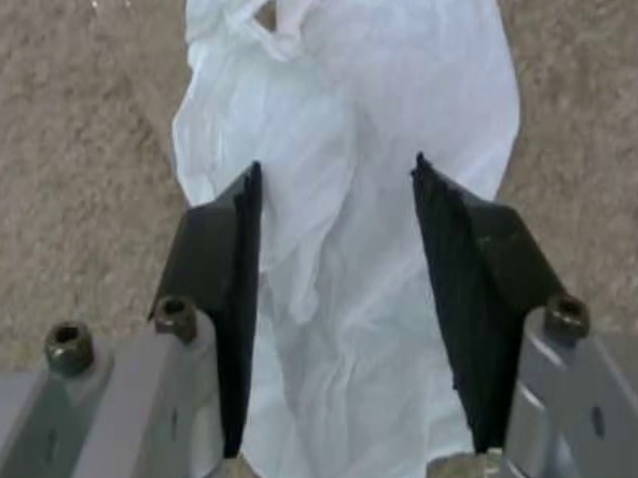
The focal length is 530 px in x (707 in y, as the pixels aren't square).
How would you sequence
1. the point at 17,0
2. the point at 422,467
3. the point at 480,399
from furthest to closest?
1. the point at 17,0
2. the point at 422,467
3. the point at 480,399

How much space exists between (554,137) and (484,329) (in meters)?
0.066

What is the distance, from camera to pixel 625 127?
0.138 meters

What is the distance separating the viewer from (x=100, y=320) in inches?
5.38

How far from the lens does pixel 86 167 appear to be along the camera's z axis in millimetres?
144

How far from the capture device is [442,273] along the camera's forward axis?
110 millimetres

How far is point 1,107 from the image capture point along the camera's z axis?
0.148 metres

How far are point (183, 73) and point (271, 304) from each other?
0.058 meters

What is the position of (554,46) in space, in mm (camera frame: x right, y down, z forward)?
(64, -39, 142)

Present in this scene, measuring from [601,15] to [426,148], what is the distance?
0.058m

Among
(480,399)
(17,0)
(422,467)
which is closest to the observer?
(480,399)

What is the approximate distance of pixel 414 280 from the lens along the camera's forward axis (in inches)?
5.08

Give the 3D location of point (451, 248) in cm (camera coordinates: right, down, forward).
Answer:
(2.6, 0.1, 10.6)

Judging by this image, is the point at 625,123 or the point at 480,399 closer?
the point at 480,399

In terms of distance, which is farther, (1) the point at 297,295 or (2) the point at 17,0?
(2) the point at 17,0

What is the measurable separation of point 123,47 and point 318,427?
0.098 m

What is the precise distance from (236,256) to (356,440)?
0.050 m

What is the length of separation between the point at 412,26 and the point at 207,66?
54 mm

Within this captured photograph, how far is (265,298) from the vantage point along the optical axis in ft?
0.418

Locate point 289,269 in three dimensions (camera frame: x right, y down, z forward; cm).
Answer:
(-0.7, 0.5, 12.7)

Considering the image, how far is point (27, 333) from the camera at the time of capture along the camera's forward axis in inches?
5.38

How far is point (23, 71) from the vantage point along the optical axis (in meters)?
0.149

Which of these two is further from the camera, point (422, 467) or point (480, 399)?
point (422, 467)
